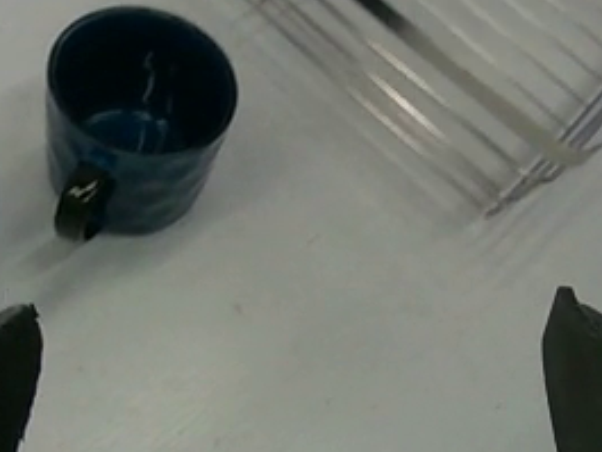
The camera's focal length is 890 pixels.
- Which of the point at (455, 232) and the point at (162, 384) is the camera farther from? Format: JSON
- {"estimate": "point at (455, 232)"}
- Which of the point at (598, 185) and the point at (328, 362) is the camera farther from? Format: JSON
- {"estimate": "point at (598, 185)"}
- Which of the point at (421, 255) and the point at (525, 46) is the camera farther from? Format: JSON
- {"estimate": "point at (525, 46)"}
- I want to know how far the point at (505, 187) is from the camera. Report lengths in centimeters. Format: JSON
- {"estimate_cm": 55.9}
